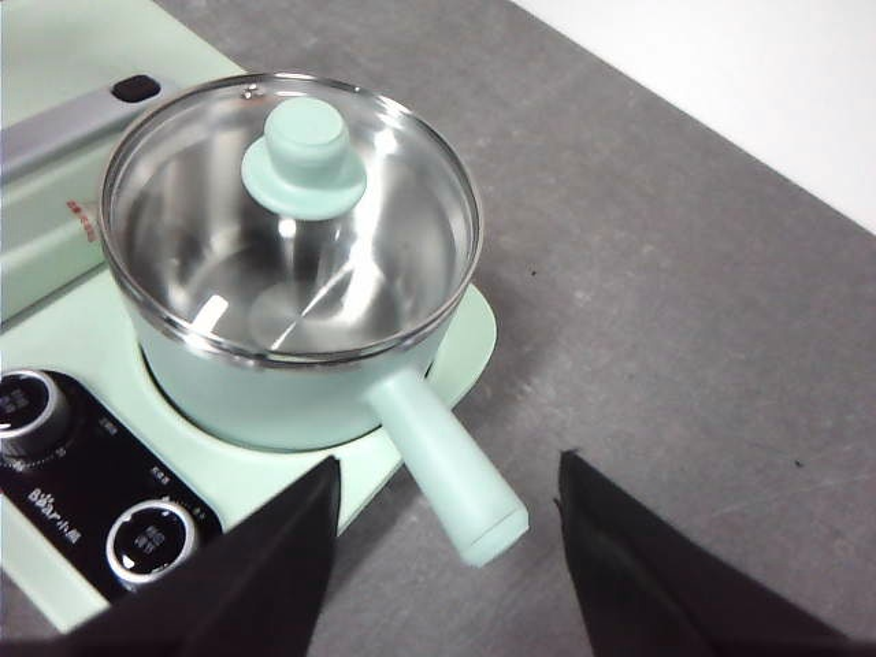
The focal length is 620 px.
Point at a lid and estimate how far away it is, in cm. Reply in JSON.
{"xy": [221, 181], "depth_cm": 28.5}
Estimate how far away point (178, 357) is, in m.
0.241
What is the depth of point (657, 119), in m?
0.618
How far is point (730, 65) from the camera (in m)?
0.585
